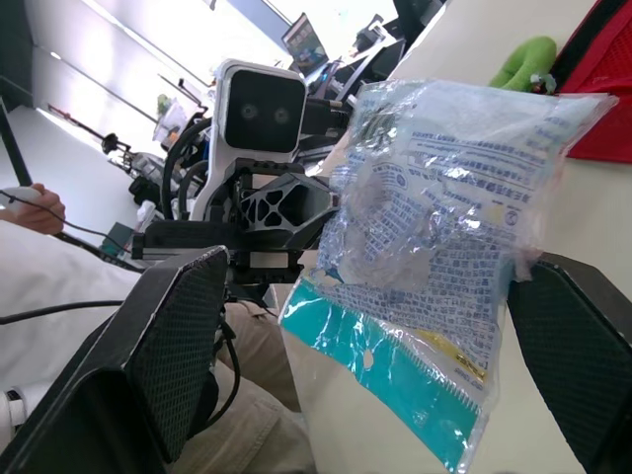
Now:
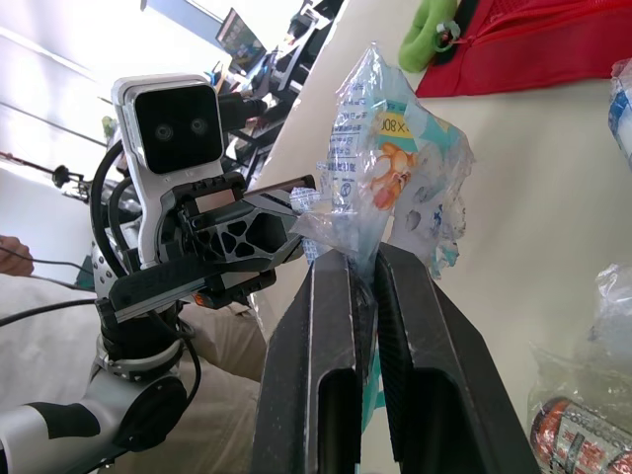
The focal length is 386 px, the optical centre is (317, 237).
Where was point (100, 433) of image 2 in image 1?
hidden
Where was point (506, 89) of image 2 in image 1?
[602, 158]
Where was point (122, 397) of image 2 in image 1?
hidden
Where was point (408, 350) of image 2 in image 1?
on the gripper
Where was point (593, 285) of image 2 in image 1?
out of view
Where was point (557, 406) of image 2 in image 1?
out of view
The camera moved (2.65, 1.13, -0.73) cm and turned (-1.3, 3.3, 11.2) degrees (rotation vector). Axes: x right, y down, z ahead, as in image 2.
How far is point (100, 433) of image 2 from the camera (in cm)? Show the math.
In image 1: hidden, so can't triangulate
Depth by eye ≈ 28.9 cm
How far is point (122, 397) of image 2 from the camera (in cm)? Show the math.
In image 1: hidden, so can't triangulate
Depth by eye ≈ 30.4 cm
